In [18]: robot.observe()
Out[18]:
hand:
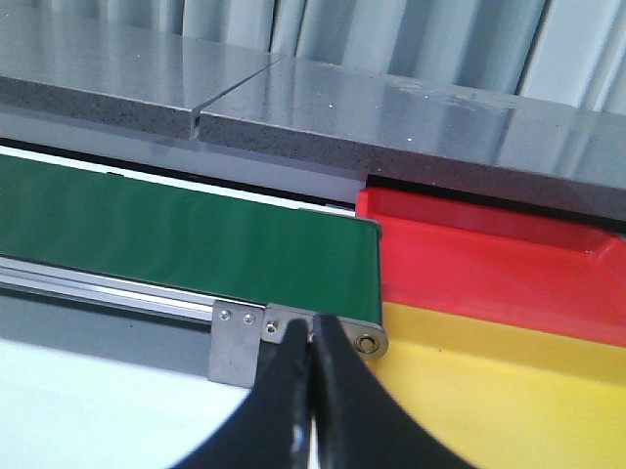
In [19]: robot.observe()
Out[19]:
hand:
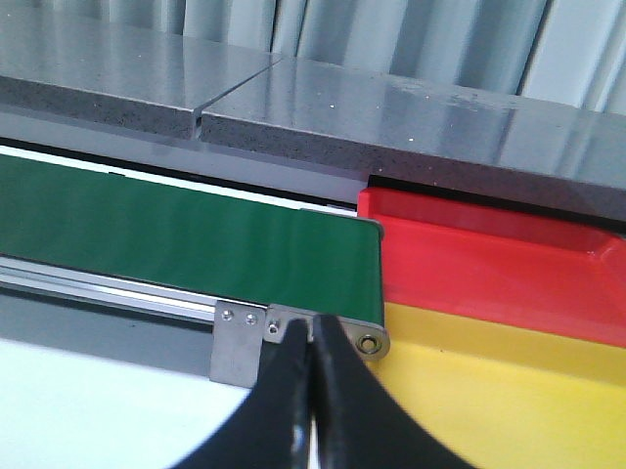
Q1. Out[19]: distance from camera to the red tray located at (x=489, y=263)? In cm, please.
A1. The camera depth at the red tray located at (x=489, y=263) is 55.0 cm.

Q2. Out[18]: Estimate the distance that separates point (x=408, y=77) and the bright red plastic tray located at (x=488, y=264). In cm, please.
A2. The distance separating point (x=408, y=77) and the bright red plastic tray located at (x=488, y=264) is roughly 71.5 cm.

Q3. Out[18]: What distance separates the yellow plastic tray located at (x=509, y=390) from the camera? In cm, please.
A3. Relative to the camera, the yellow plastic tray located at (x=509, y=390) sits at a depth of 36.9 cm.

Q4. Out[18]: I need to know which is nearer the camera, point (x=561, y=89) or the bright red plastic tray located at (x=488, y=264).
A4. Comparing point (x=561, y=89) with the bright red plastic tray located at (x=488, y=264), the nearer to the camera is the bright red plastic tray located at (x=488, y=264).

